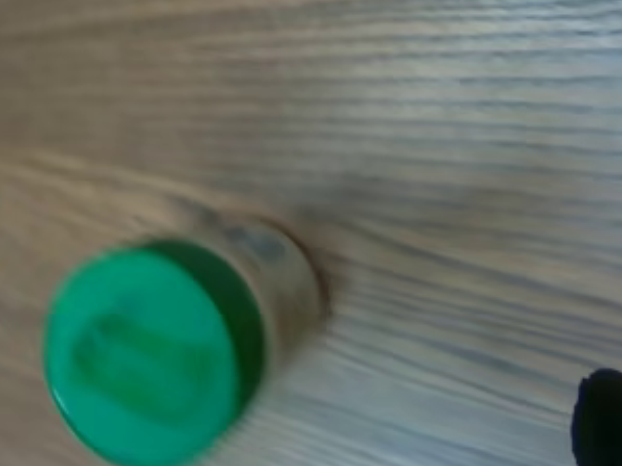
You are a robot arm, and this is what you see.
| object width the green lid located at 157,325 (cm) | 7 |
